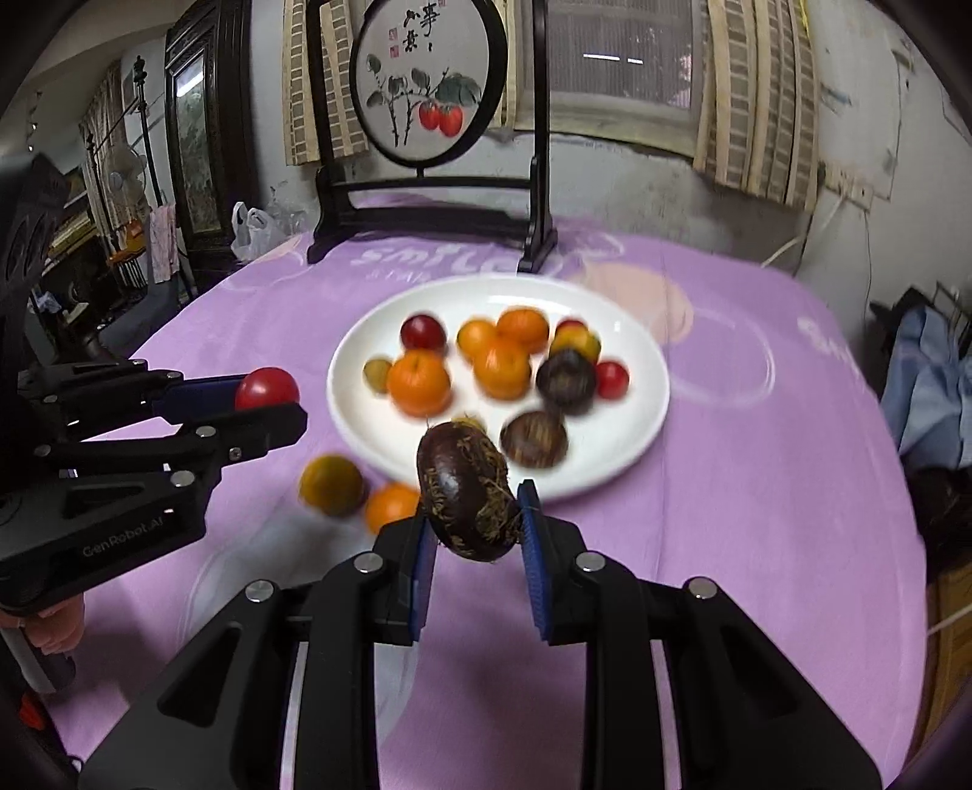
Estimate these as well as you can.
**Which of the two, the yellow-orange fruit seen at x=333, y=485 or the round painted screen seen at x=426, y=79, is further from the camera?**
The round painted screen.

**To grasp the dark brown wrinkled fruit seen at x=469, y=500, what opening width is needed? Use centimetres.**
2.6cm.

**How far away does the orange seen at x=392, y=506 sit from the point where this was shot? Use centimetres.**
18.9cm.

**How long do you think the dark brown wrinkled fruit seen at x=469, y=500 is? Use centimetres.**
4.2cm.

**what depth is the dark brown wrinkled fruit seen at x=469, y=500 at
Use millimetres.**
96mm.

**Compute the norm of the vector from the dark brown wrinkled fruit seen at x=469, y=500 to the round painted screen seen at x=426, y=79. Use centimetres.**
48.7cm.

